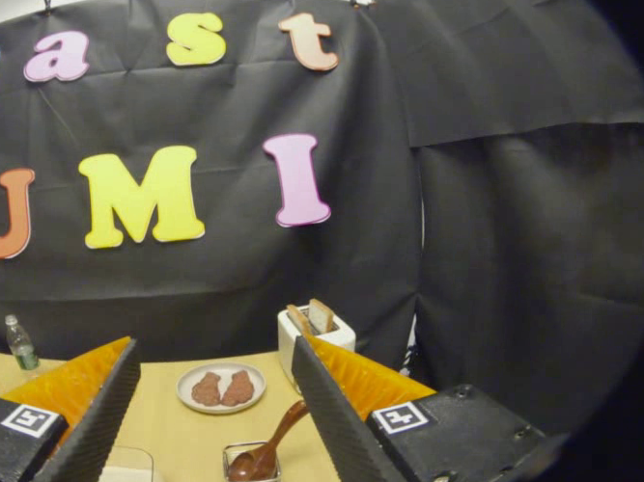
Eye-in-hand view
distant one of point (x=96, y=194), point (x=441, y=342) = point (x=441, y=342)
point (x=32, y=210) distance from lens = 573 millimeters
measured distance point (x=218, y=307) to point (x=96, y=194) = 508 millimeters
